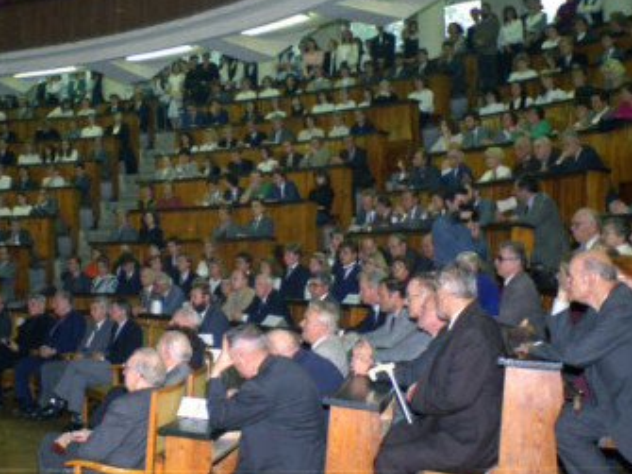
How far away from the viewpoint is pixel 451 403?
378 centimetres

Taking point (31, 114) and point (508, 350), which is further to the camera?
point (31, 114)

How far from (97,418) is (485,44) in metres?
8.44

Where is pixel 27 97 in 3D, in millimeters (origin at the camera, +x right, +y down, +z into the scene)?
(-4994, -2425, 15473)

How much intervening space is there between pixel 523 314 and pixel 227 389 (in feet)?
5.55

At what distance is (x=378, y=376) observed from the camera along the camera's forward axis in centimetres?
451

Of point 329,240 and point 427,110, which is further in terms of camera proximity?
point 427,110

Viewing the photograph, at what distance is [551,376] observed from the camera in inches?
143

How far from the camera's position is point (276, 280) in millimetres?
8275

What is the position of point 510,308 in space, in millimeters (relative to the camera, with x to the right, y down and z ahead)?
(1072, 398, 5311)

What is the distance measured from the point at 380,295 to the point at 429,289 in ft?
4.68

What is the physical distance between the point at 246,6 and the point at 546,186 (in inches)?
182

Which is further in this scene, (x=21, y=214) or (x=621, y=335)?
(x=21, y=214)

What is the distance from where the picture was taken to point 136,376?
4.23 metres

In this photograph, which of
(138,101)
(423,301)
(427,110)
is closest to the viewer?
(423,301)

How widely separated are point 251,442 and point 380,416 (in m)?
0.56

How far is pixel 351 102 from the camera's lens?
11.7 meters

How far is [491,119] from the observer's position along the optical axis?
991cm

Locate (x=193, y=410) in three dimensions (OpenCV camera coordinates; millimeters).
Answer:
(-543, 768, 4048)

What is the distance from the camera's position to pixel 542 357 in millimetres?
3692

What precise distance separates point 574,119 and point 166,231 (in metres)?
4.61

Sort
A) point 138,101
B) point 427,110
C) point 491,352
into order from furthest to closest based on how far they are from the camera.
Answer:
point 138,101, point 427,110, point 491,352

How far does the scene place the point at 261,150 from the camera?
11312 mm
